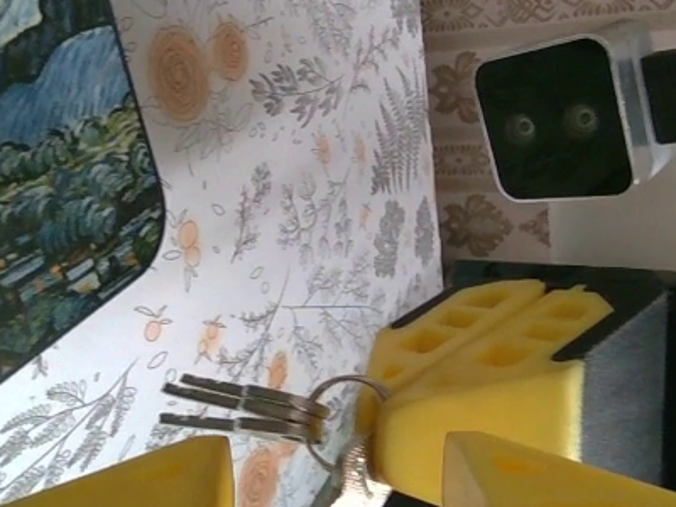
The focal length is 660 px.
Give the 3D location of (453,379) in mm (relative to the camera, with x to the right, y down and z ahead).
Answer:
(22, 23, 124)

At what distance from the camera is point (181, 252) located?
270mm

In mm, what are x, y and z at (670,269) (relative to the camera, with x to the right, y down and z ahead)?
(88, 4, 176)

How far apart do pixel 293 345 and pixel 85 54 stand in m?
0.260

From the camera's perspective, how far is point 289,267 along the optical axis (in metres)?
0.357

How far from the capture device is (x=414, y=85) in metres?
0.543

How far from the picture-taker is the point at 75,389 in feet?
0.721

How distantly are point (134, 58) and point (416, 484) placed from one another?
0.187 meters

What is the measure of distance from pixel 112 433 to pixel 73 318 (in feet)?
0.443

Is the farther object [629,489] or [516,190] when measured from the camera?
[516,190]

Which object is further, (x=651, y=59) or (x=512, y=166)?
(x=512, y=166)

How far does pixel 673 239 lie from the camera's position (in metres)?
0.174

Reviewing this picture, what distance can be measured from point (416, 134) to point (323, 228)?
0.640ft

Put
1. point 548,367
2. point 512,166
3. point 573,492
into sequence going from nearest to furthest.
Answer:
point 573,492 → point 548,367 → point 512,166

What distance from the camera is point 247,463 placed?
324 millimetres

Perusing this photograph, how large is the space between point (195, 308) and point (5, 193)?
0.590ft

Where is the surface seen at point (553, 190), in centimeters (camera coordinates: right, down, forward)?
(5.8, -1.7, 17.8)

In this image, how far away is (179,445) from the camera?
0.087 m

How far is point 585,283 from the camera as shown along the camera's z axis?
15.8cm

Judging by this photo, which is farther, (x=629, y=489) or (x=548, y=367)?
(x=548, y=367)

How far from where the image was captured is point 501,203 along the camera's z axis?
2.151 ft

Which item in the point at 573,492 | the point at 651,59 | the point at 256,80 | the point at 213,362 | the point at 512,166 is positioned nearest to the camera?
the point at 573,492

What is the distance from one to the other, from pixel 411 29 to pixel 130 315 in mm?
377
